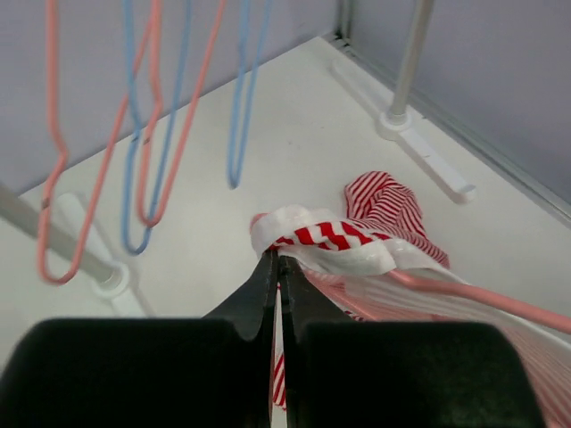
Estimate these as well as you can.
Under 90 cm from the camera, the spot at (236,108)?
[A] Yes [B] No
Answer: [A] Yes
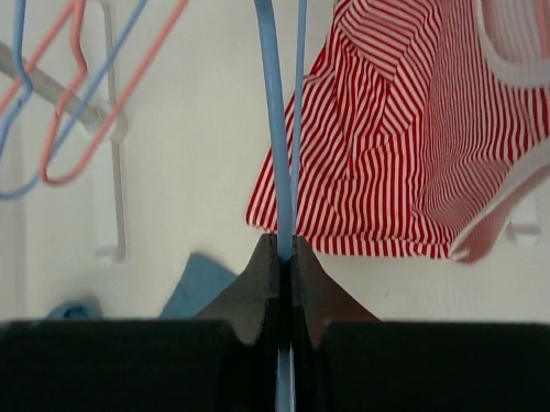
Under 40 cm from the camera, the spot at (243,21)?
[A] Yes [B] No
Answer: [B] No
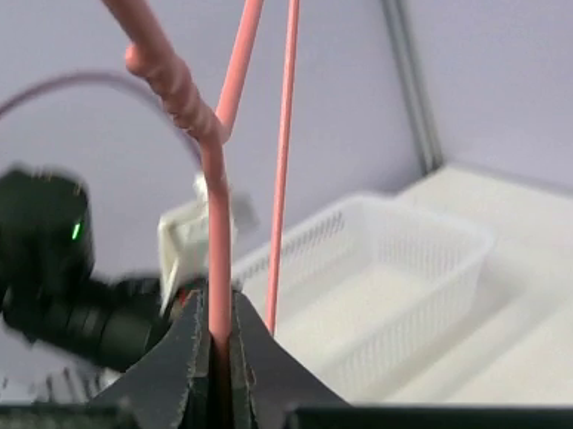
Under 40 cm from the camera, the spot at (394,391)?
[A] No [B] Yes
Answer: [A] No
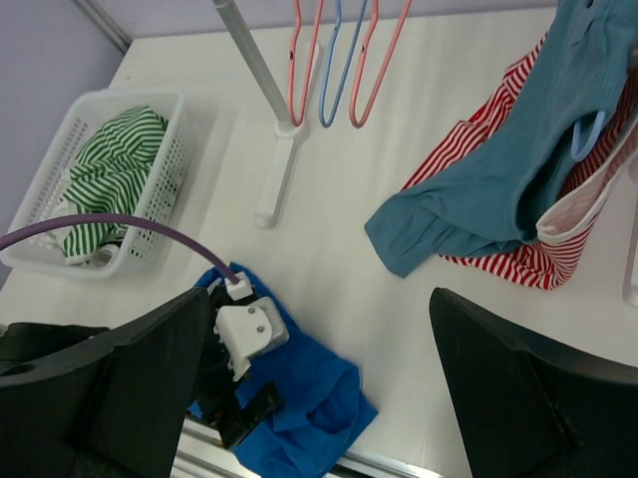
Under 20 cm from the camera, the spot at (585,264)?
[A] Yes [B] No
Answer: [B] No
